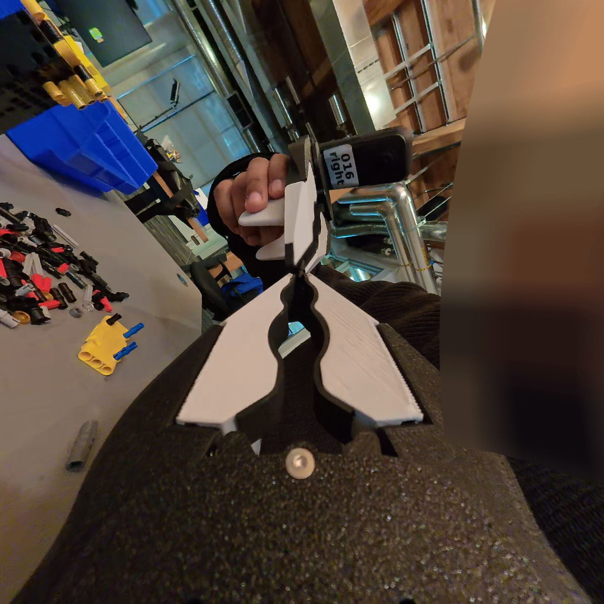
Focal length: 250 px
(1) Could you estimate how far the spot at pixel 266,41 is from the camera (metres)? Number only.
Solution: 3.75
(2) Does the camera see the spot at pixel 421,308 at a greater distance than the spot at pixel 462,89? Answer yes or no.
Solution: no
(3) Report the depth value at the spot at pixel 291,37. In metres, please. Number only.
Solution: 3.48
